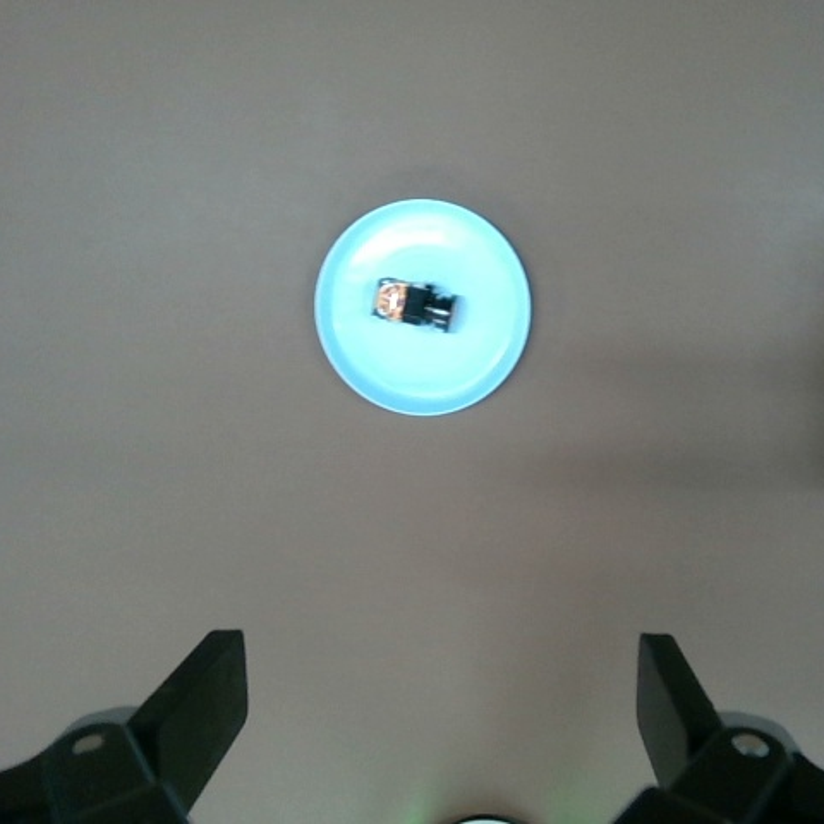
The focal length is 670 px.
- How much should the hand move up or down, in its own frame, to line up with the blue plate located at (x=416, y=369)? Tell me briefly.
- Shift 6.8 cm up.
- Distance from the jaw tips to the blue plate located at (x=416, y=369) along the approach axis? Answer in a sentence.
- The approach depth from the fingertips to the blue plate located at (x=416, y=369) is about 44.2 cm.
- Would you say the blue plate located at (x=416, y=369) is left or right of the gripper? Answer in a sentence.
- To bring the tool in line with the blue plate located at (x=416, y=369), nudge it left.
